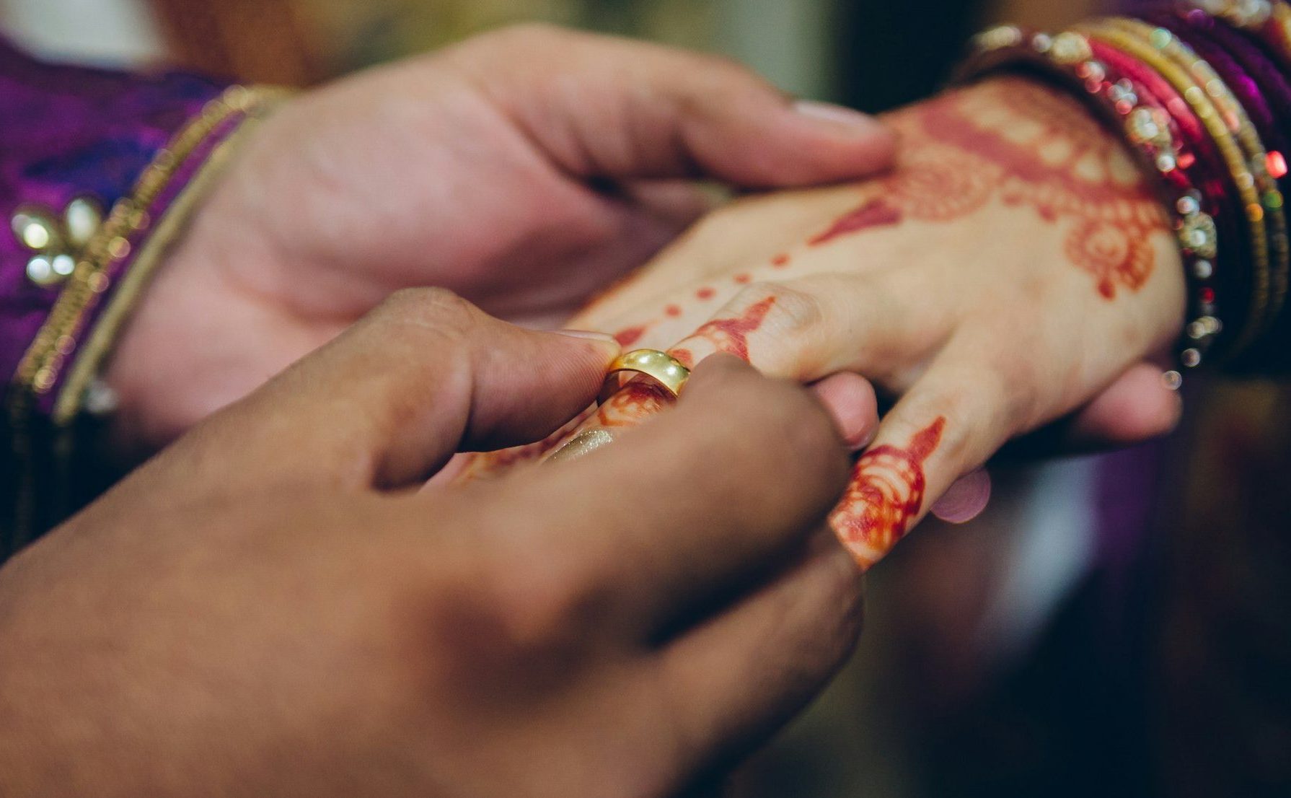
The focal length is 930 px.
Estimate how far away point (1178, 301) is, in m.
0.168
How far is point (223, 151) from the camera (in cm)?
19.8
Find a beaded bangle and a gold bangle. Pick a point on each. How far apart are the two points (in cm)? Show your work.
Beaded bangle: pixel (1137, 132), depth ≈ 16.5 cm
Gold bangle: pixel (1224, 150), depth ≈ 16.1 cm
Difference across the image ≈ 1.4 cm
Depth difference = 16.5 - 16.1 = 0.4 cm
Straight-line distance = √(difference across the image² + depth difference²) = √(1.4² + 0.4²) = 1.5 cm
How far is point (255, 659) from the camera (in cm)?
8.4
